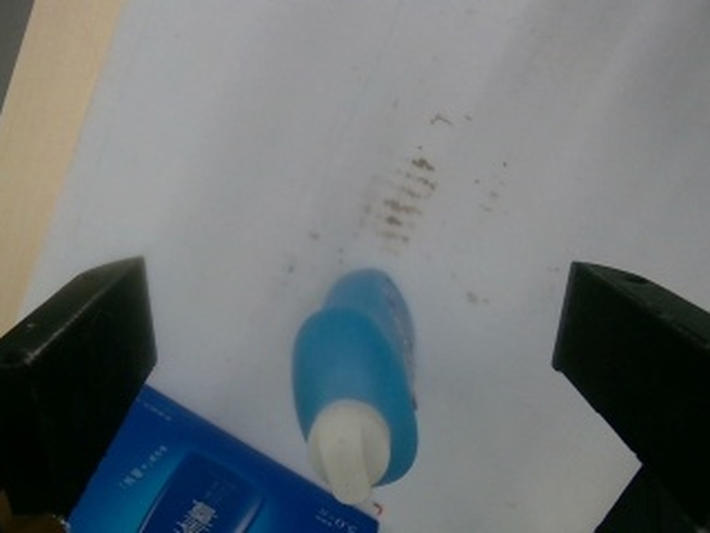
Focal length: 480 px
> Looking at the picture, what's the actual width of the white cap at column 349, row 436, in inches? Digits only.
1.2
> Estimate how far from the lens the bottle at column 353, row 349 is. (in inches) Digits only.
8.5
